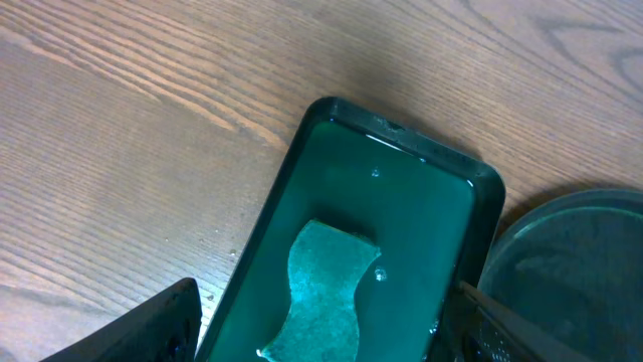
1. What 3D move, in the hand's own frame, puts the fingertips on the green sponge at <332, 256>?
Right by 0.7 cm, down by 10.2 cm and forward by 14.3 cm.
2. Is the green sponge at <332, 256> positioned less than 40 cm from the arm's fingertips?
Yes.
